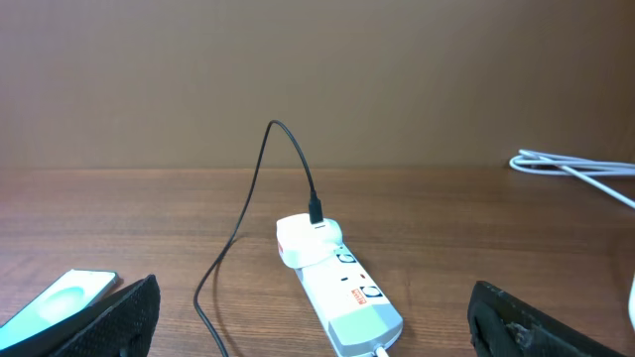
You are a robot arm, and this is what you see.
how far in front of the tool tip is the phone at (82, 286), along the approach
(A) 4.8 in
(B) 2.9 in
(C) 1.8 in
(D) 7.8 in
(D)
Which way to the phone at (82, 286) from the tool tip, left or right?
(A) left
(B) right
(A)
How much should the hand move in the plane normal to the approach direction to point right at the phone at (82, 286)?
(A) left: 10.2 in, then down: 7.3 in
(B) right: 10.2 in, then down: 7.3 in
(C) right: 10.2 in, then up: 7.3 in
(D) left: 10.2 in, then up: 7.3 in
(A)
